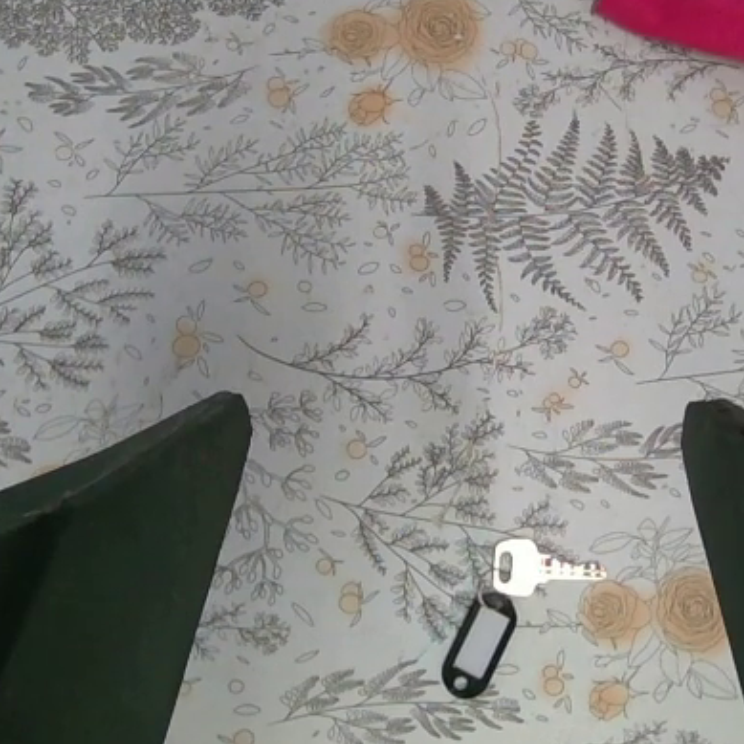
Prompt: Suppose a fan blew on the small silver key at pixel (528, 568) from the side that faces away from the centre of the picture. Which way would it get pushed, left or right?
Response: left

Prompt: If the camera were level and pointing due north, would the small silver key at pixel (528, 568) be toward the west or east?
Response: east

